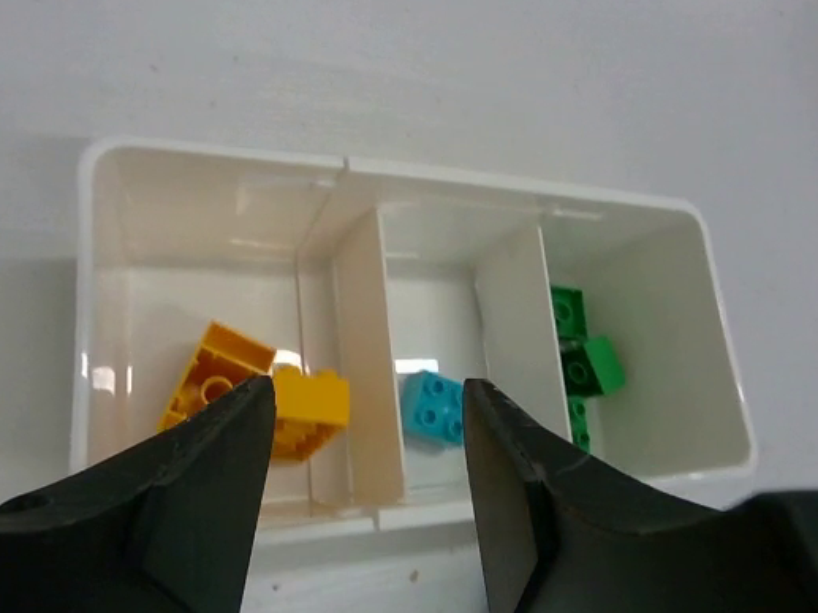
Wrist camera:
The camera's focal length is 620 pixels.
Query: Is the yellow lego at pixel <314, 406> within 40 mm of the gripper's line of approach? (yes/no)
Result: no
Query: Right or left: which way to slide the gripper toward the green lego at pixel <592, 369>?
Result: right
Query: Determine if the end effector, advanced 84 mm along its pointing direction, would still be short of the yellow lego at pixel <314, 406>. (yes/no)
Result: no
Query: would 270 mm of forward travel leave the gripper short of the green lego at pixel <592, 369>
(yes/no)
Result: no
